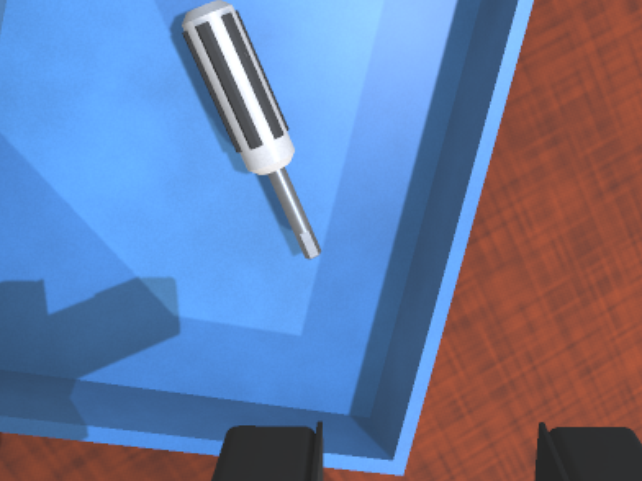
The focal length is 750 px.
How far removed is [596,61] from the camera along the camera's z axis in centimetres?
28.1

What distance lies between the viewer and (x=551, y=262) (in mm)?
297

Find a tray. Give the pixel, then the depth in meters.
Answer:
[130, 164], 0.255 meters

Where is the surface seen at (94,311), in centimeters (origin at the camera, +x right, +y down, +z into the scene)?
(-7.8, 2.4, 26.5)

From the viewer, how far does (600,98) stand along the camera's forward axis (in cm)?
28.5

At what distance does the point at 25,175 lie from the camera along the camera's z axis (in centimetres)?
25.0

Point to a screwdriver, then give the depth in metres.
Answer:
[246, 105], 0.240 metres

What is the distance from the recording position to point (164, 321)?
27.0 centimetres

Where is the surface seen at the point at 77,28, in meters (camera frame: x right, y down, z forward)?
(-0.078, -0.068, 0.243)

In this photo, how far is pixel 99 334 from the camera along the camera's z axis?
0.876 feet

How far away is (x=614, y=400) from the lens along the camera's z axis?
31.8 centimetres

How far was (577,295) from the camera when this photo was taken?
303mm
